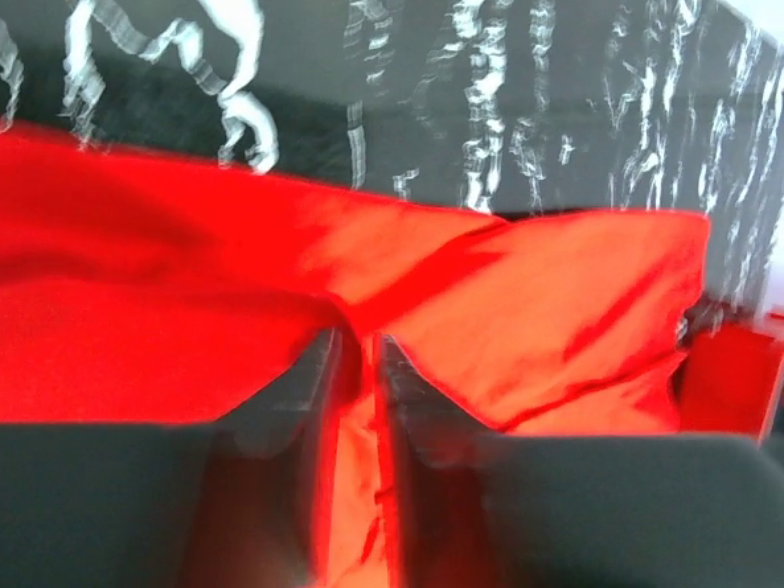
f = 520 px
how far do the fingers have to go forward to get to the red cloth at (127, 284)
2.1 cm
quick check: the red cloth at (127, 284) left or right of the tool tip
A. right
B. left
B.
